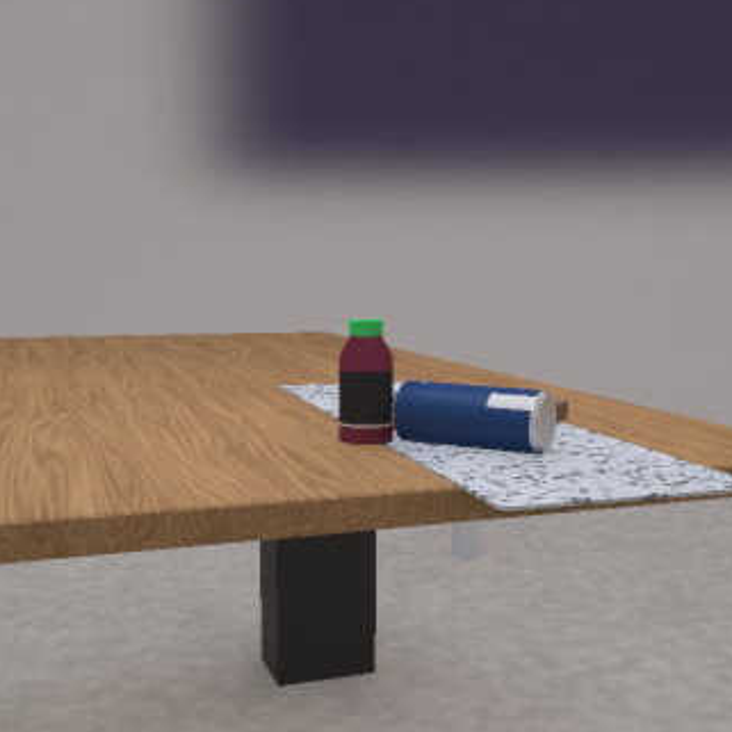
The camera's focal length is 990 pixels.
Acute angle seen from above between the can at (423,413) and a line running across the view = 31 deg
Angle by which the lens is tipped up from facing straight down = 84 deg
